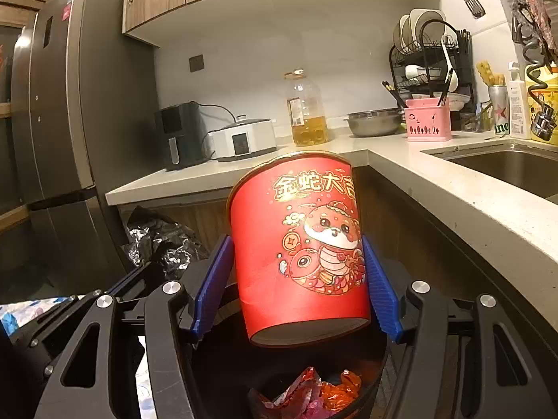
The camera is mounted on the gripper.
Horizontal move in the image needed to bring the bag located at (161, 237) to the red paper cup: right.
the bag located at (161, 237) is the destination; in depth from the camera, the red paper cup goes farther
